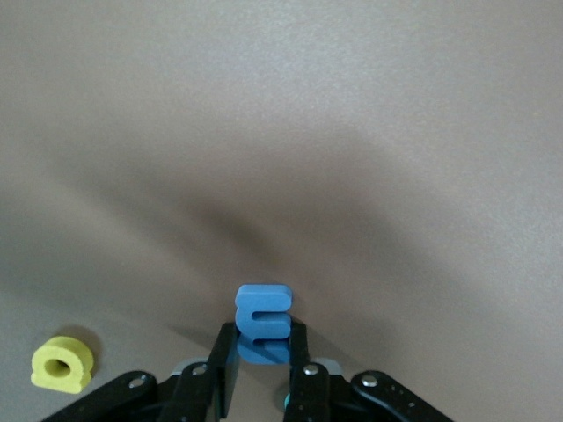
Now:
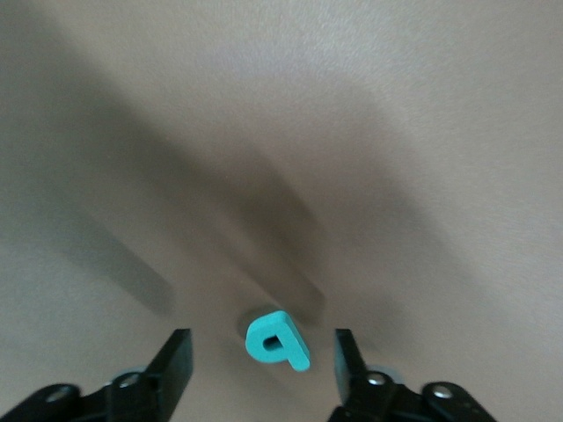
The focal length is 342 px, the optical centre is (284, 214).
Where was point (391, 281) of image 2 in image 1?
[417, 333]
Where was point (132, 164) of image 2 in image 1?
[144, 268]
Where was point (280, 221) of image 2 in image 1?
[295, 296]
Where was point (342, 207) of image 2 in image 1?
[353, 271]
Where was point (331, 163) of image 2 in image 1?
[334, 232]
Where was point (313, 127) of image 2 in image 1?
[310, 203]
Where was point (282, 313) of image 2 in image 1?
hidden
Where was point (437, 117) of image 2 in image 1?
[426, 172]
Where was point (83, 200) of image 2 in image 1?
[102, 309]
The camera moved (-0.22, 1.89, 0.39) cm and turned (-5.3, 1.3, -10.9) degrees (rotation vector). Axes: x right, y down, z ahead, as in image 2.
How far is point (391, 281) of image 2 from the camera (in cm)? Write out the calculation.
In image 1: (417, 333)
Lens distortion: small
Without the rotation = (417, 333) rotated by (5.3, -1.3, 10.9) degrees = (383, 319)
Disparity in y = 319 − 281 = 38 px
Pixels from centre = 319 − 214 = 105 px
Depth = (focal length × move down − pixels from centre × move ahead) ÷ disparity = (342 × 1.89 − 105 × 0.39) ÷ 38 = (646.38 − 40.95) ÷ 38 = 605.43 ÷ 38 = 15.9 cm
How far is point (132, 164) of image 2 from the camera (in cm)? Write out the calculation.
In image 1: (144, 268)
Lens distortion: small
Without the rotation = (144, 268) rotated by (5.3, -1.3, 10.9) degrees = (131, 208)
Disparity in y = 208 − 164 = 44 px
Pixels from centre = 208 − 214 = -6 px
Depth = (focal length × move down − pixels from centre × move ahead) ÷ disparity = (342 × 1.89 − (-6) × 0.39) ÷ 44 = (646.38 − (-2.34)) ÷ 44 = 648.72 ÷ 44 = 14.7 cm
